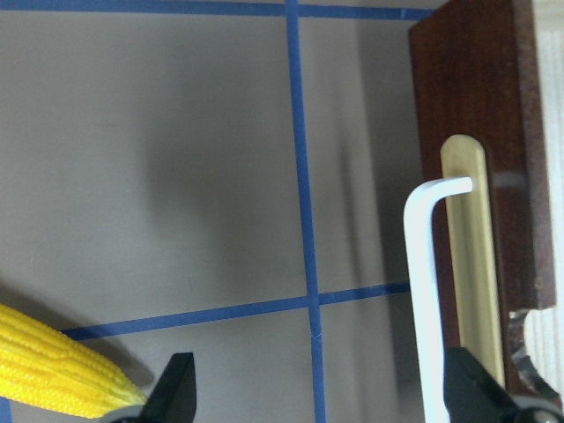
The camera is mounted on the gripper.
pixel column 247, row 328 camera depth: 34.1 cm
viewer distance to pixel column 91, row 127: 29.9 cm
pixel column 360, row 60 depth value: 34.8 cm
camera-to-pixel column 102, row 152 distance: 30.3 cm
